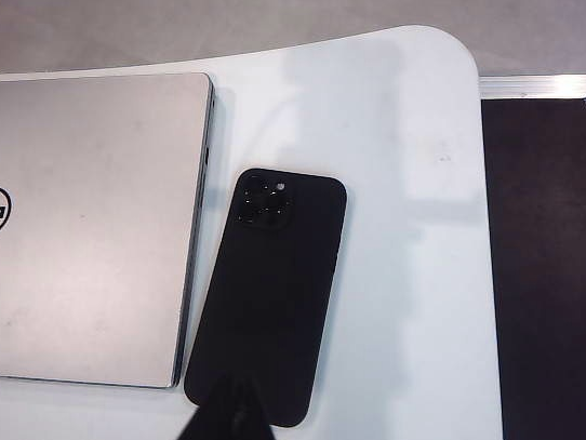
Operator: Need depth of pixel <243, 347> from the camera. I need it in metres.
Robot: Roughly 0.308 metres.
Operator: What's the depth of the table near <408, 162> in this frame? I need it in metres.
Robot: Roughly 0.346 metres.
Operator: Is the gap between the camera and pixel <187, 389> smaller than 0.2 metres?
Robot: Nope.
